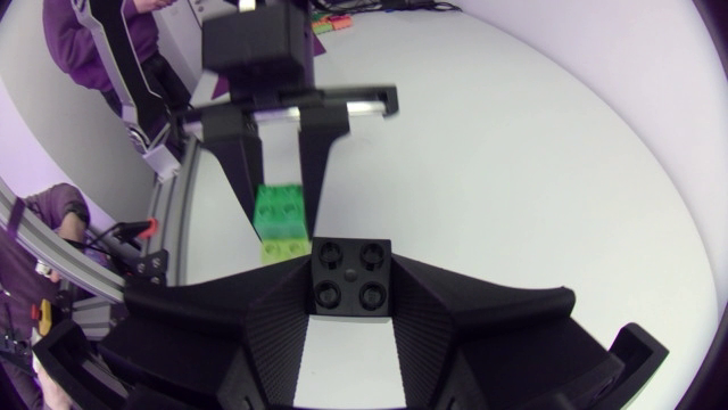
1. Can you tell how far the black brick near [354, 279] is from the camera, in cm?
Depth: 9.4 cm.
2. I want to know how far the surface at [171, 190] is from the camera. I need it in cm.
It's 36.3 cm away.
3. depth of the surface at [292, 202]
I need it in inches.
6.2 in.
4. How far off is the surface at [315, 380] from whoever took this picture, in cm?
Maybe 20.5 cm.
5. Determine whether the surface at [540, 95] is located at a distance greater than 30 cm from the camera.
Yes
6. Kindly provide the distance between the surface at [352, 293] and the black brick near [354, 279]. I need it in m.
Roughly 0.005 m.
